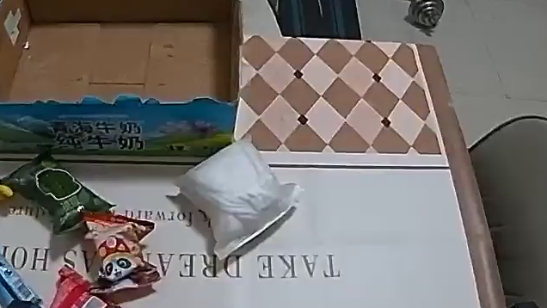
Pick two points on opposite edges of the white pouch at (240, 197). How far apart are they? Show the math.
Physical span ≈ 10.6 cm
Edge pixels: (214, 155), (264, 234)
Span in the image = √((264 − 214)² + (234 − 155)²) = 93 px
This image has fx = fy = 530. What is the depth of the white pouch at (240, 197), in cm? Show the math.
Depth = focal length × physical span ÷ span in the image = 530 × 10.6 ÷ 93 = 60.4 cm
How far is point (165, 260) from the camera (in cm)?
58.3
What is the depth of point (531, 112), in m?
1.760
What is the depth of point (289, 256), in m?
0.602
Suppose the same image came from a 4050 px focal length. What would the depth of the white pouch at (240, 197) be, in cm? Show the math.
Depth = focal length × physical span ÷ span in the image = 4050 × 10.6 ÷ 93 = 461.6 cm
